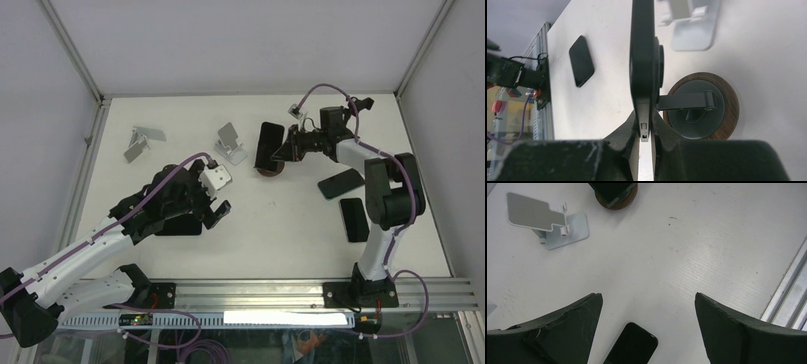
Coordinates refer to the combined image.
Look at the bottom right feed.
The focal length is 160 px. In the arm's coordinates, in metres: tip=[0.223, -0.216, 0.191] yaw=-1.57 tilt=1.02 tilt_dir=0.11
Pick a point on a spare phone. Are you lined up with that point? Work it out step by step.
Spare phone: at (632, 346)
Where the gripper would land, going straight down: (664, 296)
Gap right in the image ≈ -0.060 m
Gap up in the image ≈ -0.094 m
Image right, in the arm's axes = (cos(yaw), sin(yaw)) = (cos(-1.57), sin(-1.57)) = (0.001, -1.000)
Image up, in the arm's axes = (-sin(yaw), cos(yaw)) = (1.000, 0.001)
Move = gap right × image right + gap up × image up = -0.060 × (0.001, -1.000) + (-0.094) × (1.000, 0.001) = (-0.094, 0.060) m
New position = tip + move = (0.223, -0.216) + (-0.094, 0.060) = (0.129, -0.156) m
Length of the move = √((-0.094)² + 0.060²) = 0.112 m
Lined up (within 0.02 m)? 0.112 ≥ 0.02, so no
